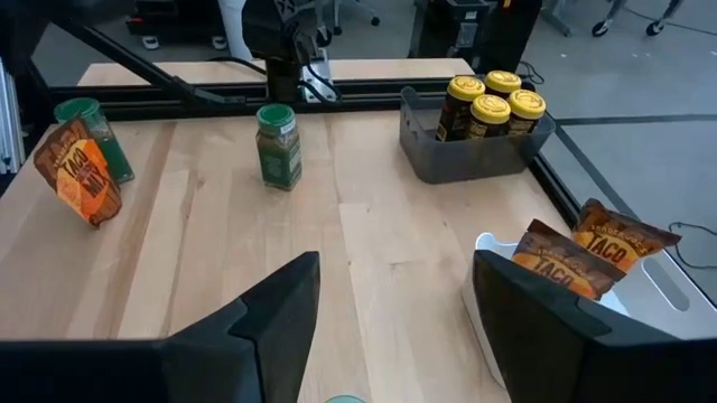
gripper to the taco packet at [71, 162]: go left or go right? -> Left.
Determine if the end effector, advanced 500 mm along its pointing direction, would still be short of the taco packet at [71, 162]. True or false? -> False.
